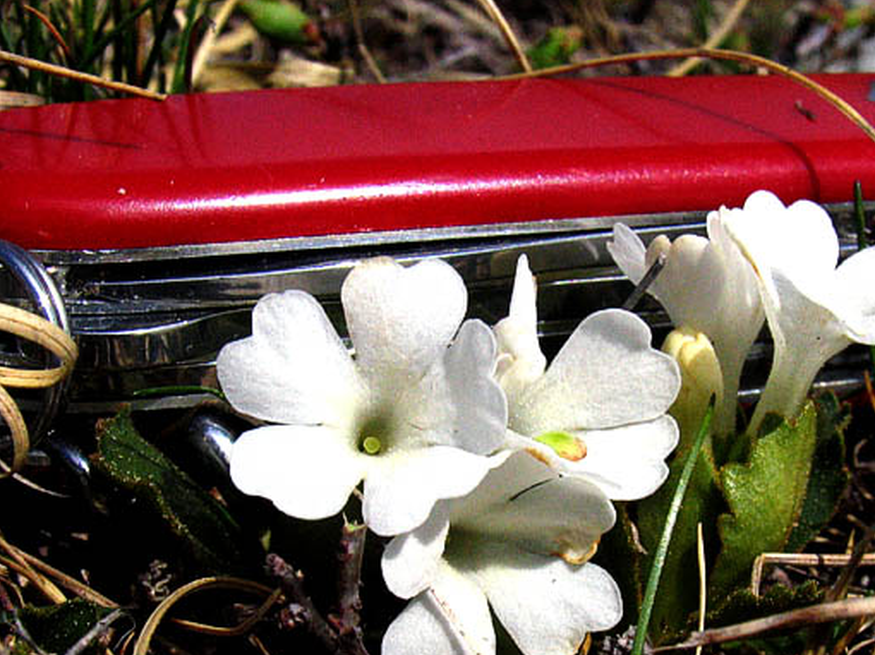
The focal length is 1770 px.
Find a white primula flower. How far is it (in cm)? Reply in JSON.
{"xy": [366, 396], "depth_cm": 9.9}
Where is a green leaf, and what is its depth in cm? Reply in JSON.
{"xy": [680, 546], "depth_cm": 11.0}
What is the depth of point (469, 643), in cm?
9.8
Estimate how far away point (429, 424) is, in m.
0.097
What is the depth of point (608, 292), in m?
0.118
